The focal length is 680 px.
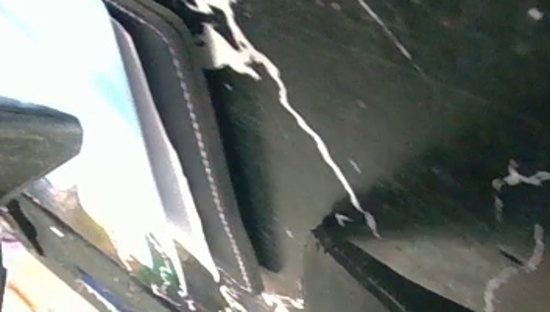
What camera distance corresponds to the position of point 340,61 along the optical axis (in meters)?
0.106

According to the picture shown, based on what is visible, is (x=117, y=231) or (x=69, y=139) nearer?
(x=69, y=139)

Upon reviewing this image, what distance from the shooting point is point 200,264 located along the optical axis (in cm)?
22.9

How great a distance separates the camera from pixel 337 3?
0.097 meters

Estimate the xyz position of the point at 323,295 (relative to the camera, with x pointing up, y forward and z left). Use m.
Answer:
(-0.027, 0.134, -0.009)

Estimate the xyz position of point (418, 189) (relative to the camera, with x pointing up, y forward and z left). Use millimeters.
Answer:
(-6, 117, -23)

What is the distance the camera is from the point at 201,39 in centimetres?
12.6

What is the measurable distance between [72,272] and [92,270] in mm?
40

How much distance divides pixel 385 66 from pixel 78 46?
0.078 meters

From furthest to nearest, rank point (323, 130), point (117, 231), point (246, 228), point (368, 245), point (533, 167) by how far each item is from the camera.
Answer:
point (117, 231) > point (246, 228) > point (368, 245) > point (323, 130) > point (533, 167)

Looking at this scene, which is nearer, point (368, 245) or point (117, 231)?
point (368, 245)

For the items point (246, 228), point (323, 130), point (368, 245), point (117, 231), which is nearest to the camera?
point (323, 130)

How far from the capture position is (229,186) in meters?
0.164

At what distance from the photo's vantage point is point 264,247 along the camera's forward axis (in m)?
0.181

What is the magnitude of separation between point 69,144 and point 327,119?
94 mm

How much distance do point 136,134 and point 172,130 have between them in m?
0.019

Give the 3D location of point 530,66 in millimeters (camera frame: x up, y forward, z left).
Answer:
(10, 85, -29)

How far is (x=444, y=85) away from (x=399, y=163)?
0.022 metres

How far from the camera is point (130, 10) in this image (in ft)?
0.423

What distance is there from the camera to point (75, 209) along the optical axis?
0.308 m

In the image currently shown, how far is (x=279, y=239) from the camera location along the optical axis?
170 millimetres

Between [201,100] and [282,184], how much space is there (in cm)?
2.6

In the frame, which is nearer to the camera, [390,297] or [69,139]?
[390,297]
